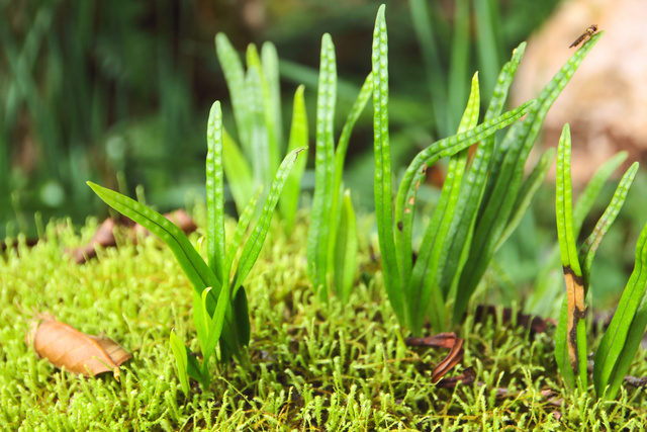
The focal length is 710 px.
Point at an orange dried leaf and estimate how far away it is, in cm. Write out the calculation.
Location: (76, 348)
Edge pixels: (29, 332), (121, 363)
Apparent span = sqrt((121 - 29)^2 + (363 - 332)^2) = 97 px
Real span: about 2.9 cm
Distance = focal length * real span / apparent span = 710 * 2.9 / 97 = 21.2 cm
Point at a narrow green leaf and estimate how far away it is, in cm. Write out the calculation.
Location: (510, 180)
Edge pixels: (455, 320), (601, 32)
Apparent span = sqrt((601 - 455)^2 + (320 - 32)^2) = 323 px
Real span: about 9.7 cm
Distance = focal length * real span / apparent span = 710 * 9.7 / 323 = 21.3 cm
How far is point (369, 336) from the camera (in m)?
0.222
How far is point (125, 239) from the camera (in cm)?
28.5
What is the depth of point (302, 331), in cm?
22.7
